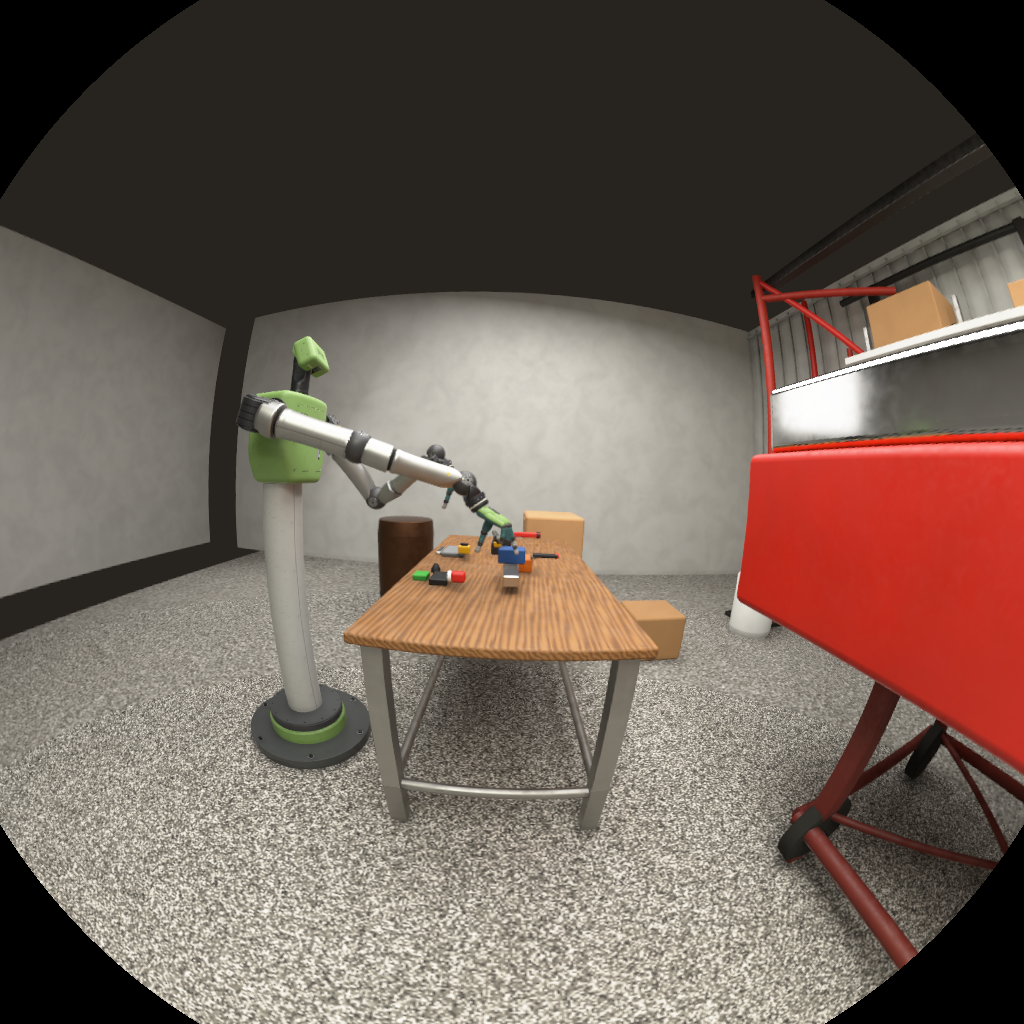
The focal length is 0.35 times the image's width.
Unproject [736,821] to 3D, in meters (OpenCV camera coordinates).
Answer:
(0.754, 1.039, 0.724)

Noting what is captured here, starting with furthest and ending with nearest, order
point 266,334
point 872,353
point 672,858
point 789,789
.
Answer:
point 266,334 > point 872,353 > point 789,789 > point 672,858

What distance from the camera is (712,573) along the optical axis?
4196mm

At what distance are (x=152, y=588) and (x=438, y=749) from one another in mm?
3227

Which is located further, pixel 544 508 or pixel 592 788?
pixel 544 508

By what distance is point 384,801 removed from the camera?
0.885 m

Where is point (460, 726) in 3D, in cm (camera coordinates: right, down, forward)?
(-22.4, 93.5, 137.6)

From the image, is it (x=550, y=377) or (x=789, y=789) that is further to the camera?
(x=550, y=377)

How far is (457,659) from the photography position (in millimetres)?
2006

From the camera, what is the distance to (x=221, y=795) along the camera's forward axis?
663mm

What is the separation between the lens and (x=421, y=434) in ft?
13.250

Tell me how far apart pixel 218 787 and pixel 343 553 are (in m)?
3.665

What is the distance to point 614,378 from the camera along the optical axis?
3.981 meters

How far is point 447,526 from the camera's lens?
13.563 feet

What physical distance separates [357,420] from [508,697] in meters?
3.639

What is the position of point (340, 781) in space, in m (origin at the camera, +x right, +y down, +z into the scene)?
(-0.609, 0.956, 0.931)

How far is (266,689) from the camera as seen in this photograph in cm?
136.5

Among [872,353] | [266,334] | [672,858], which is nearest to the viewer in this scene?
[672,858]

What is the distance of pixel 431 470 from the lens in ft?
3.235

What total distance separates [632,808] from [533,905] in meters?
0.502

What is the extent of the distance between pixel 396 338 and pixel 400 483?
11.168 feet

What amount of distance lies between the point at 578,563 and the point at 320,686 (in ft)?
4.186

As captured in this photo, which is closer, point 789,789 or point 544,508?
point 789,789
